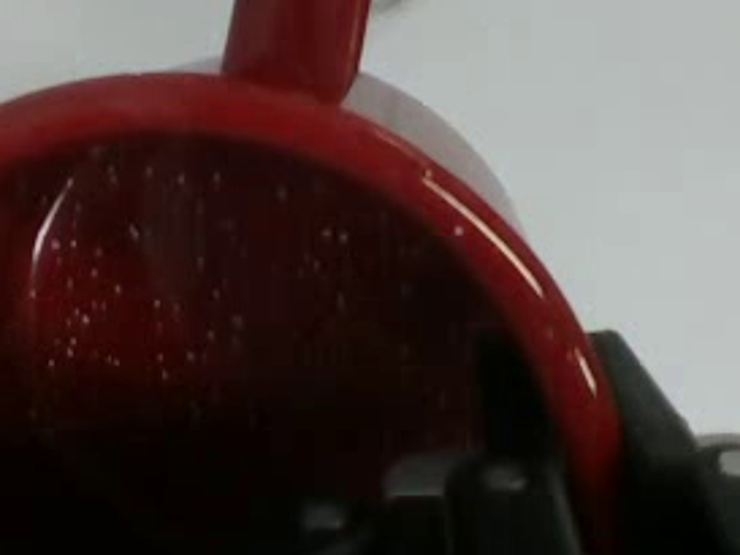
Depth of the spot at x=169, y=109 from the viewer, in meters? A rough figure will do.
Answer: 0.17 meters.
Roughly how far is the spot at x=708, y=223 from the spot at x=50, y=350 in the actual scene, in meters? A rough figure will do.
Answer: 0.19 meters.
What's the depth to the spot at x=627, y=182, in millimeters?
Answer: 380 millimeters.
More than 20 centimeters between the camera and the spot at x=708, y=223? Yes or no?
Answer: Yes.
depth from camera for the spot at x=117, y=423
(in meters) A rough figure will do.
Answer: 0.23 meters.
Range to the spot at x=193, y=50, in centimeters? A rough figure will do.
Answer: 38 centimeters.
